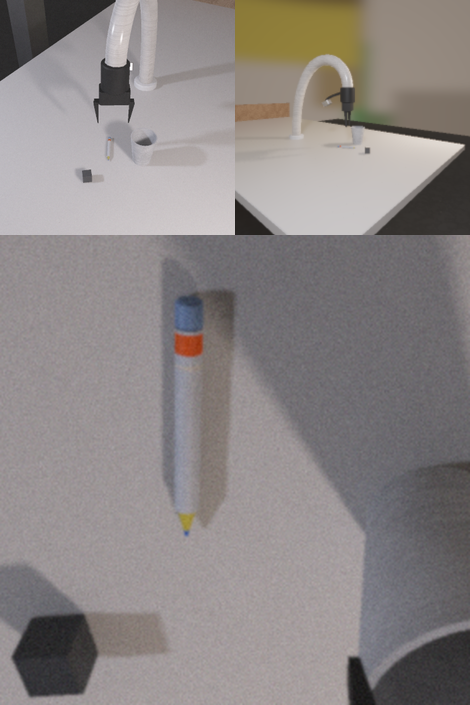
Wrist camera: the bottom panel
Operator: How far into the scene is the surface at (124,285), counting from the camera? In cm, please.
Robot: Roughly 22.1 centimetres.
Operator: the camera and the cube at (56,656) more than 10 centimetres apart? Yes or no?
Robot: Yes.
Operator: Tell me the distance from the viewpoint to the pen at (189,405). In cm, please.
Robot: Roughly 23.1 centimetres.
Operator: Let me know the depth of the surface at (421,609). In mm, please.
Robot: Roughly 173 millimetres.
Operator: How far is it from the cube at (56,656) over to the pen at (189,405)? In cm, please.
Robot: Roughly 12.9 centimetres.
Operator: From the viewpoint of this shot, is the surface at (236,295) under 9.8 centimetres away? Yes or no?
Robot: No.
